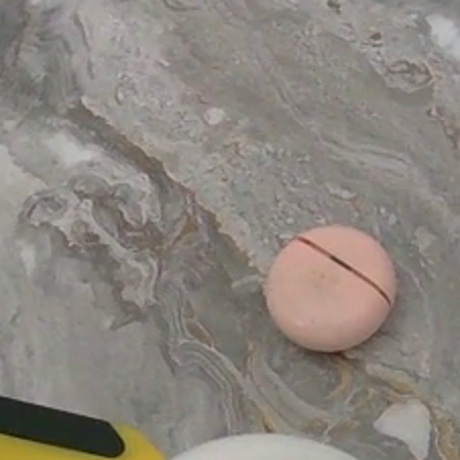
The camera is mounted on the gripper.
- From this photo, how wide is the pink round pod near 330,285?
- Probably around 4.8 cm.
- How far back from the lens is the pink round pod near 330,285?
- I'd say 29.8 cm.
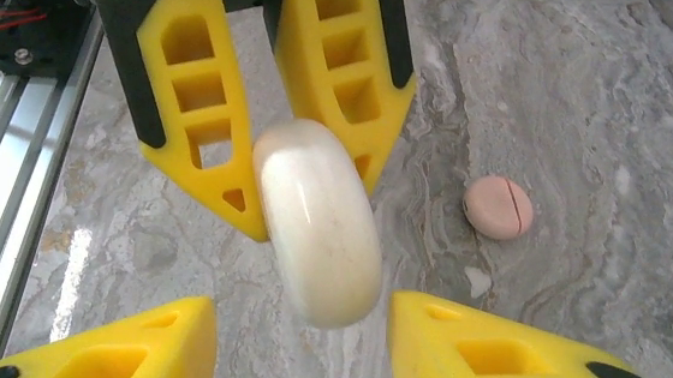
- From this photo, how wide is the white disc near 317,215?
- Probably around 2.1 cm.
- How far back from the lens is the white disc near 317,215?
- I'd say 8.9 cm.
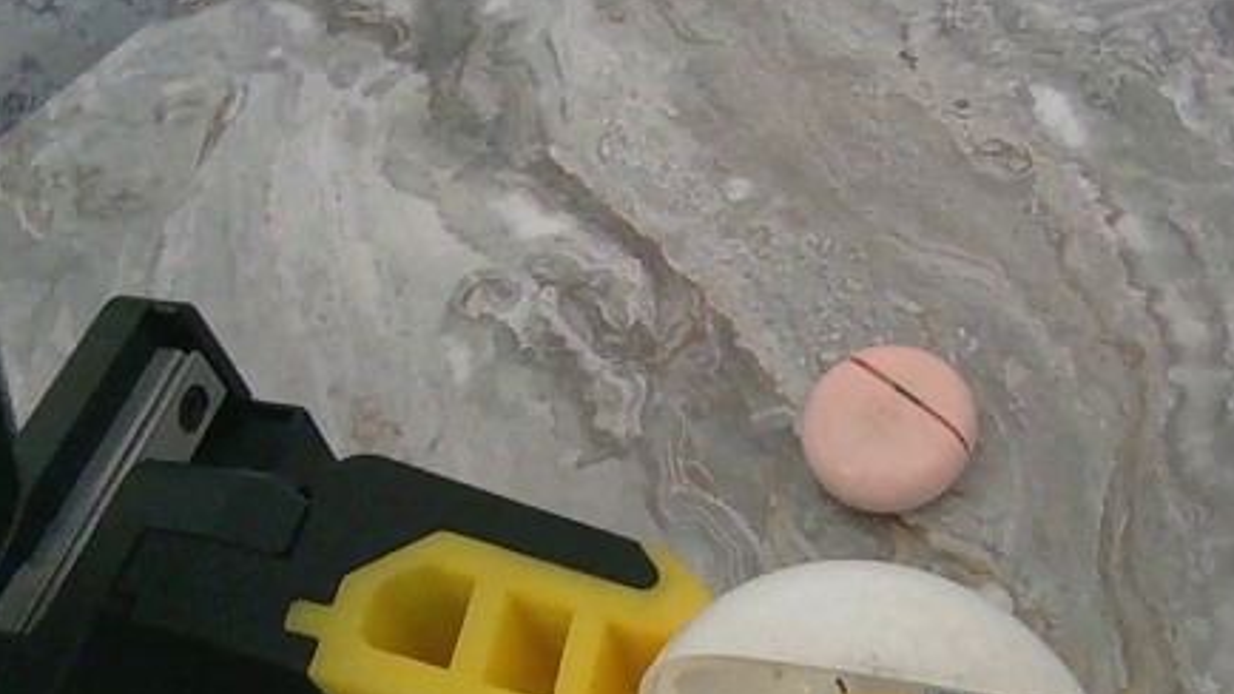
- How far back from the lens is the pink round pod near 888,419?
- I'd say 31.0 cm.
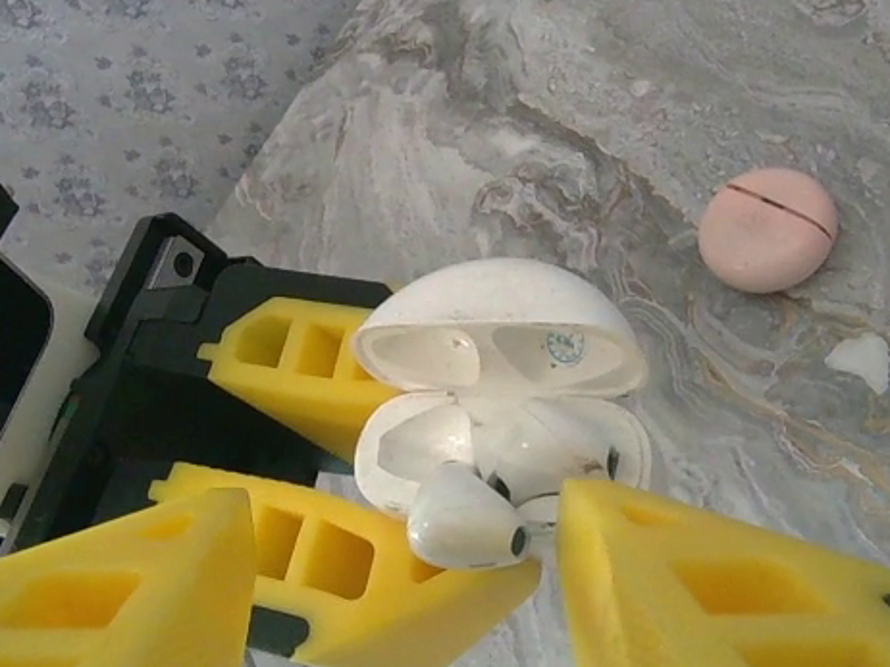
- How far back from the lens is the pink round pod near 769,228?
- I'd say 27.9 cm.
